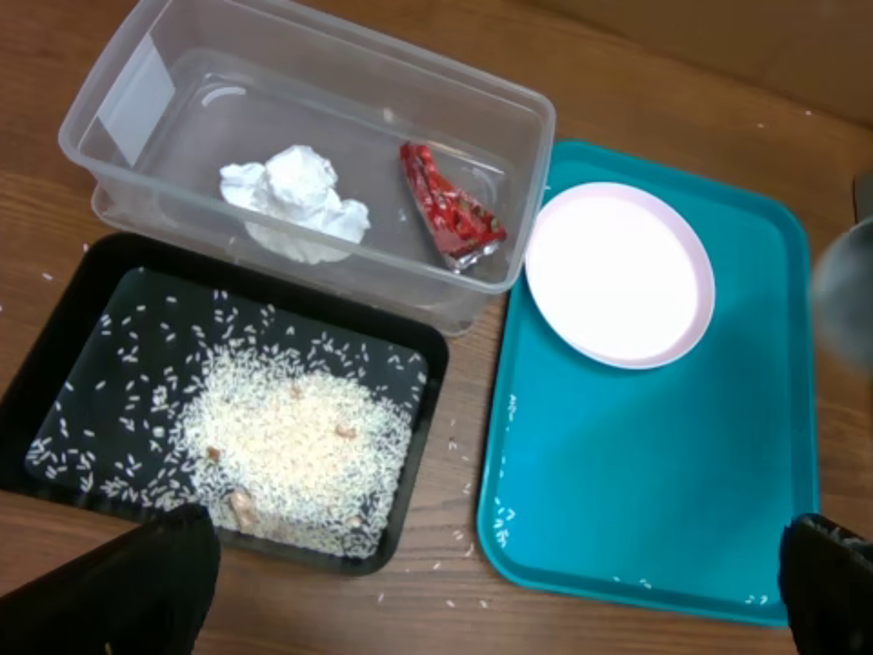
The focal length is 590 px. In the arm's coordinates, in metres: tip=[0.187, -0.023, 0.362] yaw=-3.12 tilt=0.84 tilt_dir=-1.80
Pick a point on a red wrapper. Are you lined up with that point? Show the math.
Red wrapper: pixel (461, 224)
Spot straight below the gripper: (363, 542)
Error right in the picture ≈ 0.058 m
Error up in the picture ≈ 0.255 m
Picture right, in the arm's axes = (cos(yaw), sin(yaw)) = (cos(-3.12), sin(-3.12)) = (-1.000, -0.022)
Picture up, in the arm's axes = (-sin(yaw), cos(yaw)) = (0.022, -1.000)
Move = error right × picture right + error up × picture up = 0.058 × (-1.000, -0.022) + 0.255 × (0.022, -1.000) = (-0.052, -0.256) m
New position = tip + move = (0.187, -0.023) + (-0.052, -0.256) = (0.135, -0.279) m
Distance to move = √((-0.052)² + (-0.256)²) = 0.261 m
Lined up (within 0.02 m)? 0.261 ≥ 0.02, so no
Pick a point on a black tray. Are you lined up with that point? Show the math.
Black tray: pixel (73, 337)
Spot straight below the gripper: (363, 542)
Error right in the picture ≈ -0.212 m
Error up in the picture ≈ 0.133 m
Picture right, in the arm's axes = (cos(yaw), sin(yaw)) = (cos(-3.12), sin(-3.12)) = (-1.000, -0.022)
Picture up, in the arm's axes = (-sin(yaw), cos(yaw)) = (0.022, -1.000)
Move = error right × picture right + error up × picture up = -0.212 × (-1.000, -0.022) + 0.133 × (0.022, -1.000) = (0.215, -0.128) m
New position = tip + move = (0.187, -0.023) + (0.215, -0.128) = (0.402, -0.151) m
Distance to move = √(0.215² + (-0.128)²) = 0.250 m
Lined up (within 0.02 m)? 0.250 ≥ 0.02, so no
